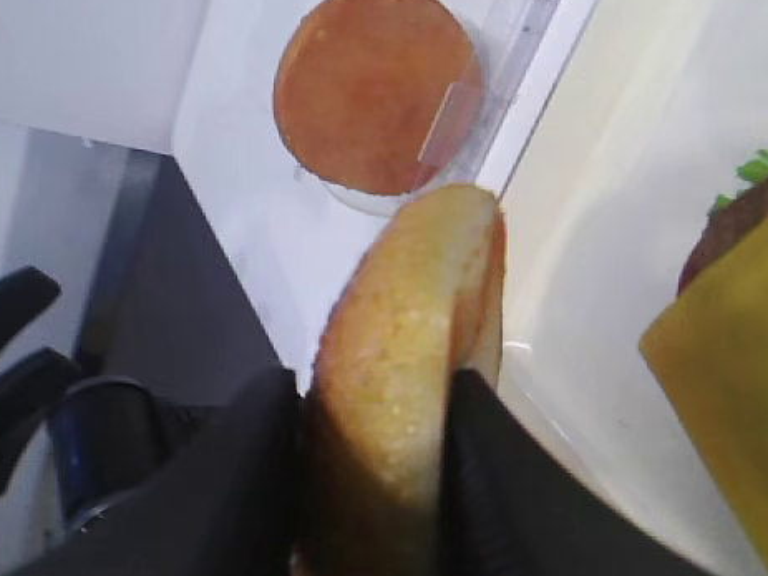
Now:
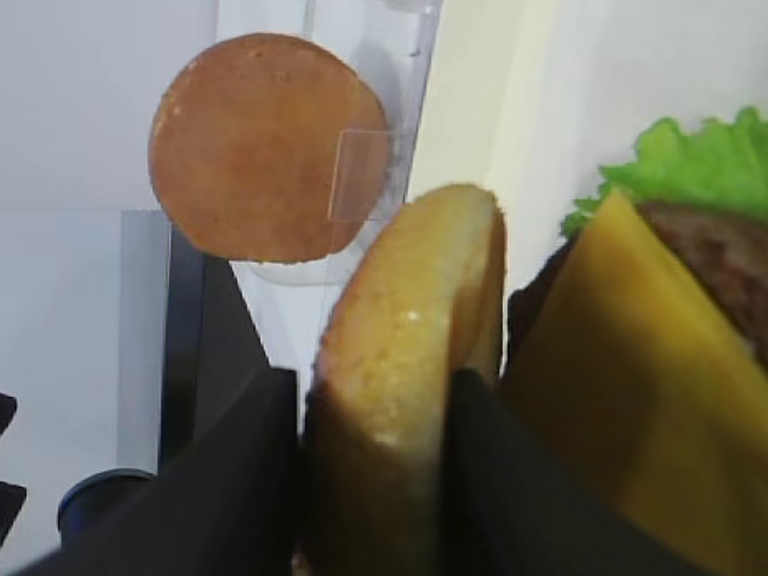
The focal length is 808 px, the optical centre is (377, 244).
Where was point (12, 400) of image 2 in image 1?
[54, 286]
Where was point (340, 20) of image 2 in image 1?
out of view
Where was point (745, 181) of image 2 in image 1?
out of view
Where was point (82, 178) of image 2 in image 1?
[50, 97]
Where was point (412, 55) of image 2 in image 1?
[520, 30]
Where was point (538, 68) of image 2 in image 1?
[675, 55]
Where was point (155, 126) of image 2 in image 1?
[295, 45]
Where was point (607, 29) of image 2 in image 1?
[760, 31]
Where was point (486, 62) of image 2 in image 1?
[627, 43]
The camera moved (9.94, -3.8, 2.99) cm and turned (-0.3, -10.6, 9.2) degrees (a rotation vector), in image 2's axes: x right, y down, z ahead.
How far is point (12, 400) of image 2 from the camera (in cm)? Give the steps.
In image 1: (54, 286)
Lens distortion: small
With the camera's turn undone = (54, 286) rotated by (0.3, 10.6, -9.2) degrees = (226, 316)
Shift in x = 226 - 12 = 214 px
Pixels from centre = 226 - 377 = -151 px
Depth = (focal length × move right - pixels from centre × move ahead) / shift = (808 × 9.94 - (-151) × 2.99) / 214 = (8031.52 - (-451.49)) / 214 = 8483.01 / 214 = 39.6 cm
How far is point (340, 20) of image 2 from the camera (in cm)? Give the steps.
In image 1: out of view, so can't triangulate
Depth by eye ≈ 40.6 cm
